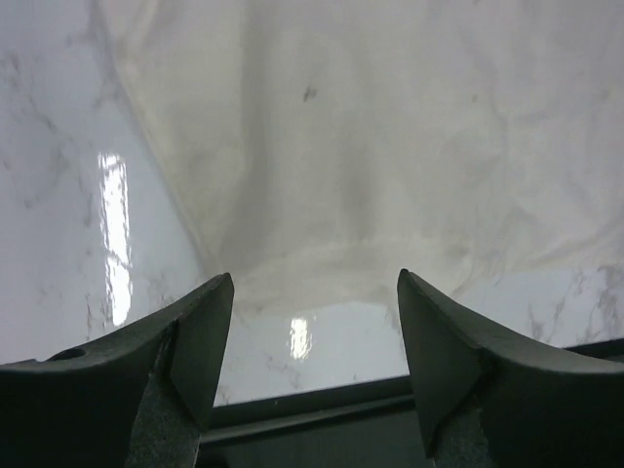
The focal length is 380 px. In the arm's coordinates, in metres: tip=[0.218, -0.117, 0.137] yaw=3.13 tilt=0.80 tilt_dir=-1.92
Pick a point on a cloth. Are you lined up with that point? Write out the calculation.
Cloth: pixel (341, 143)
Spot straight below the gripper: (256, 239)
Offset right in the image ≈ 0.063 m
Offset up in the image ≈ 0.068 m
Image right, in the arm's axes = (cos(yaw), sin(yaw)) = (cos(3.13), sin(3.13)) = (-1.000, 0.012)
Image up, in the arm's axes = (-sin(yaw), cos(yaw)) = (-0.012, -1.000)
Move = offset right × image right + offset up × image up = 0.063 × (-1.000, 0.012) + 0.068 × (-0.012, -1.000) = (-0.064, -0.067) m
Target = tip + move = (0.218, -0.117) + (-0.064, -0.067) = (0.154, -0.184) m
Distance to move = √((-0.064)² + (-0.067)²) = 0.093 m
Lined up (within 0.02 m)? 0.093 ≥ 0.02, so no
